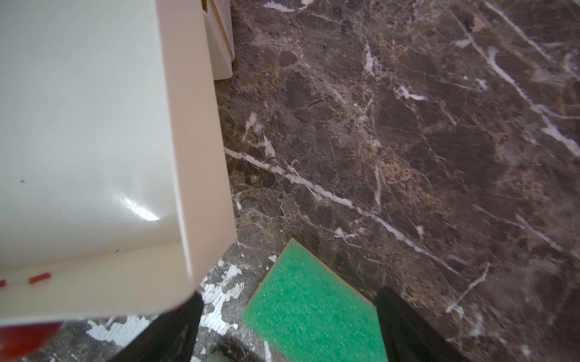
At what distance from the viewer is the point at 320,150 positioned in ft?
0.622

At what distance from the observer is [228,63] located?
0.176 m

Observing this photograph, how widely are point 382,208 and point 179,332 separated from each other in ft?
0.555

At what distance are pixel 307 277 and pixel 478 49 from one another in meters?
0.259

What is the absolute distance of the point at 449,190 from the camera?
0.185m

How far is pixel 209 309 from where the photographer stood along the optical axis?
0.178m

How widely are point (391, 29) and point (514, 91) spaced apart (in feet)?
0.424

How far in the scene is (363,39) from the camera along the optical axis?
7.84 inches

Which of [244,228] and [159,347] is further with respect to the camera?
[244,228]

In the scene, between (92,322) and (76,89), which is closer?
(76,89)

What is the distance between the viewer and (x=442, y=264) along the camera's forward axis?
0.589 feet

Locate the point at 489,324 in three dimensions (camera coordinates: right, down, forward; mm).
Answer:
(175, 115, 175)

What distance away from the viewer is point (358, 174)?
0.614 ft

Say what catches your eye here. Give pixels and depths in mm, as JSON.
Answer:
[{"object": "green sponge", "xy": [314, 313], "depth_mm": 157}]

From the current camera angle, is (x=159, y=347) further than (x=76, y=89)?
No

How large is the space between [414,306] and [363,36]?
0.239m

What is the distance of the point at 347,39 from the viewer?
19.9cm

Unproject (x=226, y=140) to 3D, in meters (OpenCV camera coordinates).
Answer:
(-0.057, -0.037, 0.191)
